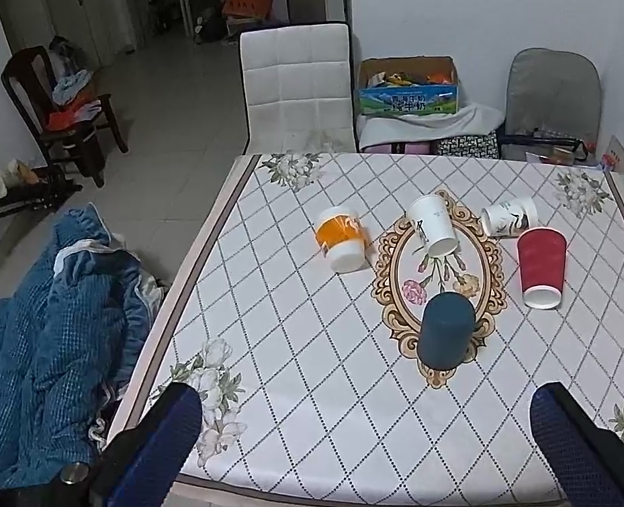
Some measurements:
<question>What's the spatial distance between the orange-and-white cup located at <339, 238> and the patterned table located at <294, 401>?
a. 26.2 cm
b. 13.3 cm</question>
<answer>a</answer>
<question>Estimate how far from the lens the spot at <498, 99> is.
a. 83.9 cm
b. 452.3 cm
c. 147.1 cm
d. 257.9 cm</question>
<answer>c</answer>
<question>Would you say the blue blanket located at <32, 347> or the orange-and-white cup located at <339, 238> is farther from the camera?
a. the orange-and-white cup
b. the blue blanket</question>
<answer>b</answer>
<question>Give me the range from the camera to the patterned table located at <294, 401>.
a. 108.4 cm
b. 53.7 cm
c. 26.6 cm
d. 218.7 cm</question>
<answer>b</answer>
